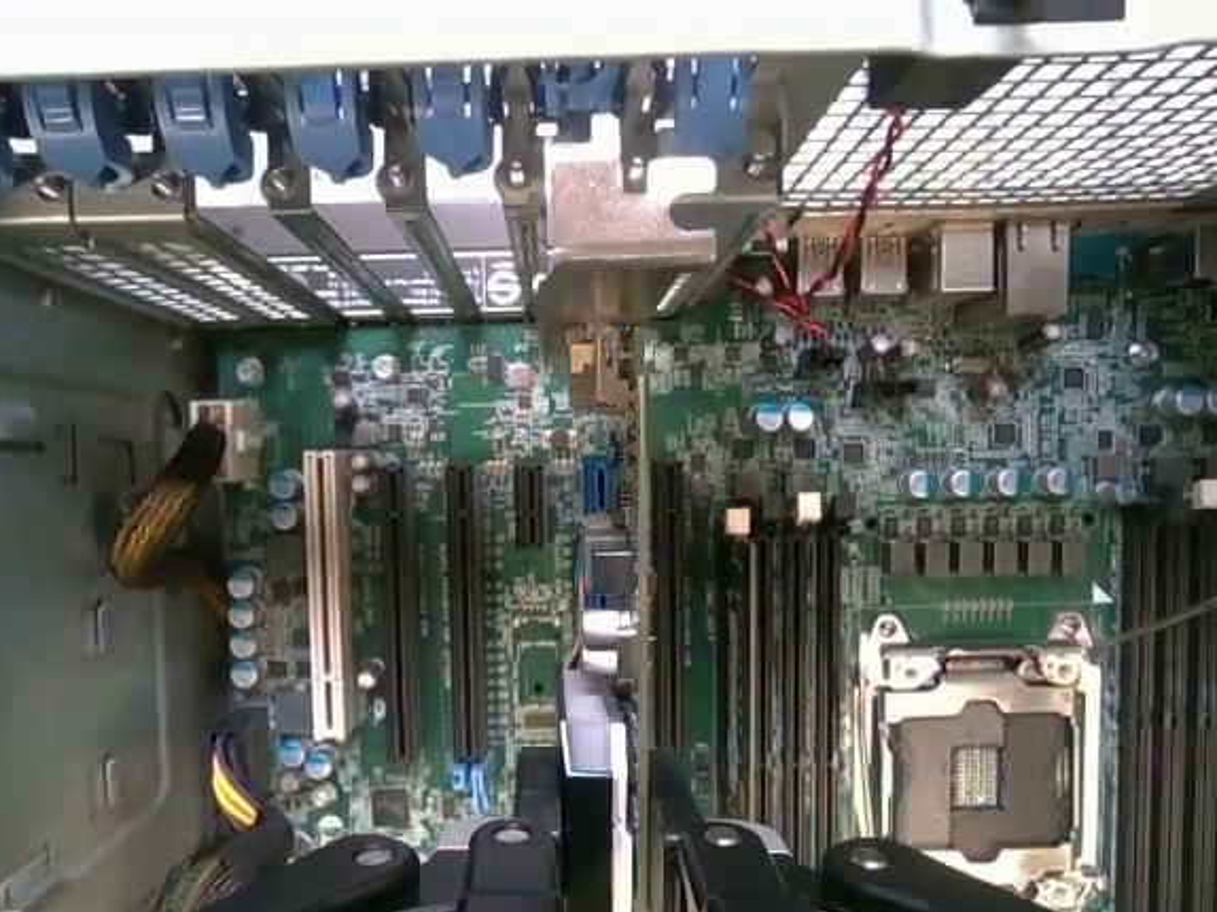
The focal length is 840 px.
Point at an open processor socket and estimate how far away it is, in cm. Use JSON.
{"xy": [974, 753], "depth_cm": 25.5}
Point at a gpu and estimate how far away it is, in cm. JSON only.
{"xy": [592, 724], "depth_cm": 15.7}
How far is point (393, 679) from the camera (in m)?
0.255
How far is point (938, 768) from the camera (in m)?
0.255
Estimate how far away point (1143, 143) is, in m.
0.171
